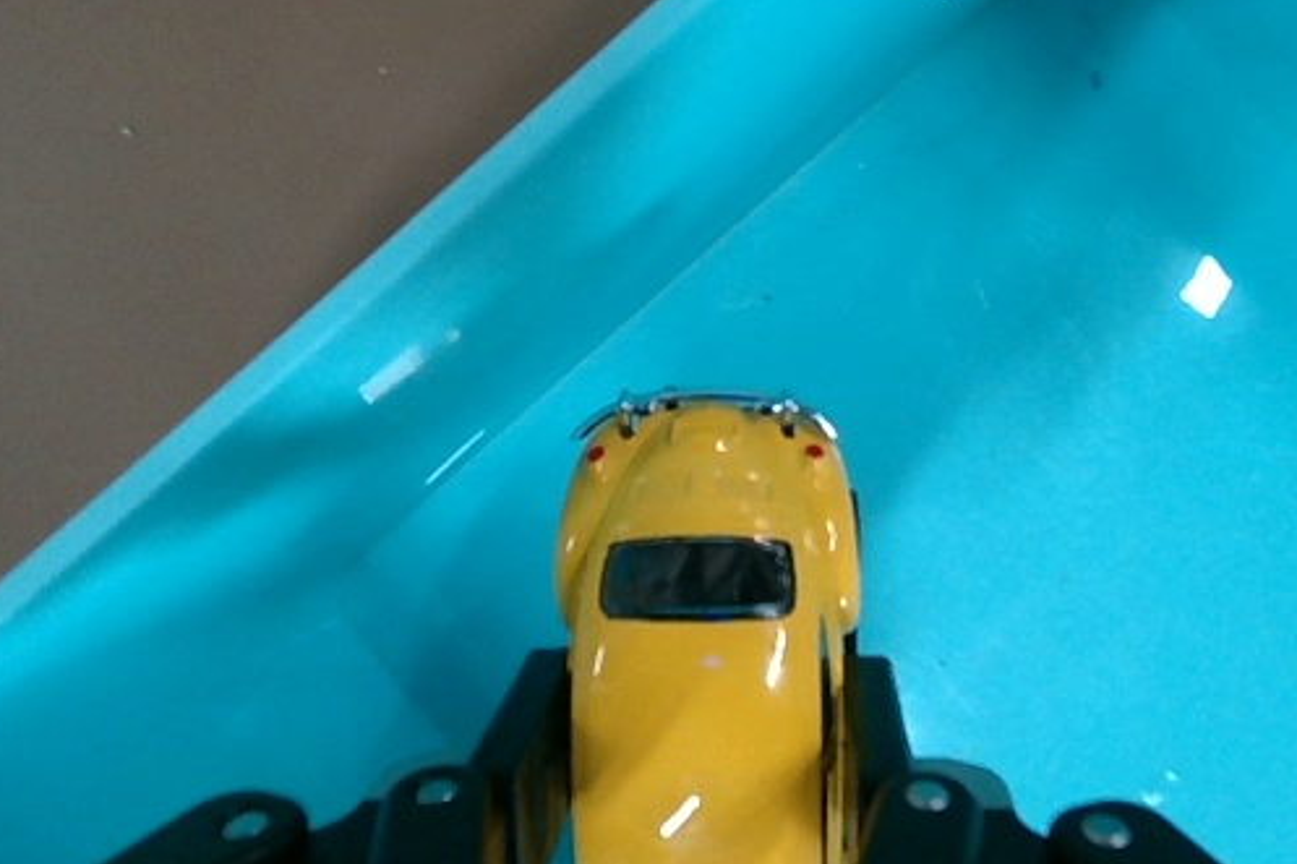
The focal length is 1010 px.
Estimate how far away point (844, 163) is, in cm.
21.2
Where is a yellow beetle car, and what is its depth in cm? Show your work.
Position in the image: (708, 578)
Edge pixels: (572, 681), (844, 681)
Span in pixels = 844 - 572 = 272 px
Real span ≈ 3.6 cm
Depth = focal length * real span / span in pixels = 1010 * 3.6 / 272 = 13.4 cm
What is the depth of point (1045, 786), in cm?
20.8
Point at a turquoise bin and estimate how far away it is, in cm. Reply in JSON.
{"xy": [1126, 134], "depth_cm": 20.9}
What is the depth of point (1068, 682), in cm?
20.8
